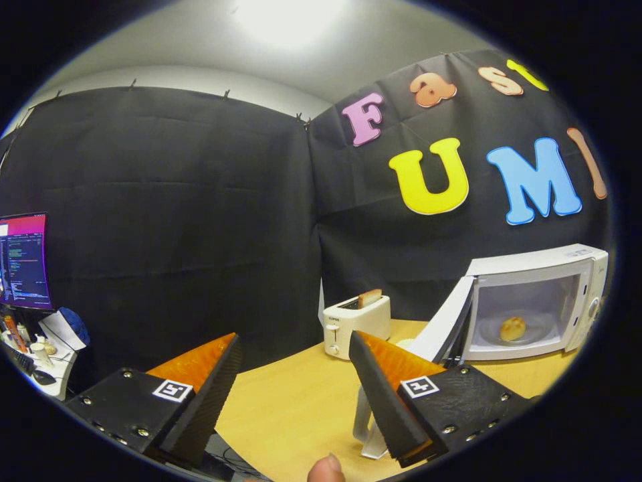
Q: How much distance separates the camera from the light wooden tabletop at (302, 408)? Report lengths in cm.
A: Approx. 28.5 centimetres.
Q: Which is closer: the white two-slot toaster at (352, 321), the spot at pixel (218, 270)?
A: The white two-slot toaster at (352, 321).
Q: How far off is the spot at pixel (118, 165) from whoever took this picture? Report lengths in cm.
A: Approx. 51.2 centimetres.
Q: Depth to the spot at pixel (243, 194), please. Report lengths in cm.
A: Approx. 87.8 centimetres.
